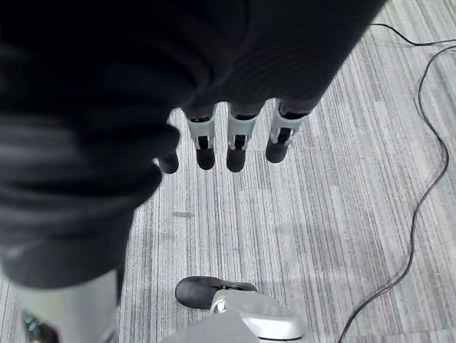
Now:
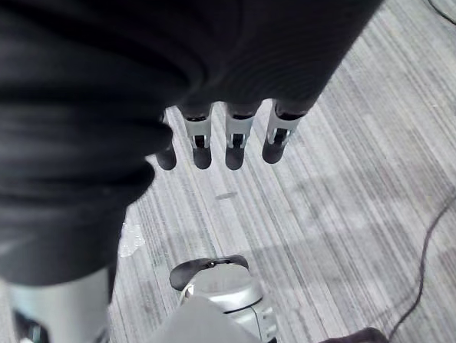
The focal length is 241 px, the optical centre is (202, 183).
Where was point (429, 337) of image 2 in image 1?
out of view
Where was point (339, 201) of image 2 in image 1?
[285, 255]
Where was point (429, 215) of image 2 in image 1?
[360, 297]
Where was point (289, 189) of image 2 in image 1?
[243, 229]
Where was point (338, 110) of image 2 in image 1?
[311, 171]
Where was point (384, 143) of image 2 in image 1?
[341, 216]
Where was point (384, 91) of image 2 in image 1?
[356, 170]
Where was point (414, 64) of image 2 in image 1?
[389, 155]
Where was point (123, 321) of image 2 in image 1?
hidden
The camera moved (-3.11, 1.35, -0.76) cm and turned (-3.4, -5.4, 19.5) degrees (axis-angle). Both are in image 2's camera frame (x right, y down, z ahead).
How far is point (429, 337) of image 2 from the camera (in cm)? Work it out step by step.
Match in image 1: out of view, so can't triangulate
Estimated depth ≈ 52.7 cm
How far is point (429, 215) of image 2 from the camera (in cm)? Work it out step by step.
Match in image 1: (360, 297)
Lens distortion: small
Corrected for the turn = (360, 297) rotated by (3.4, 5.4, -19.5) degrees = (420, 222)
Disparity in x = 420 − 429 = -9 px, too small to triangulate
Estimated depth ≈ 56.7 cm
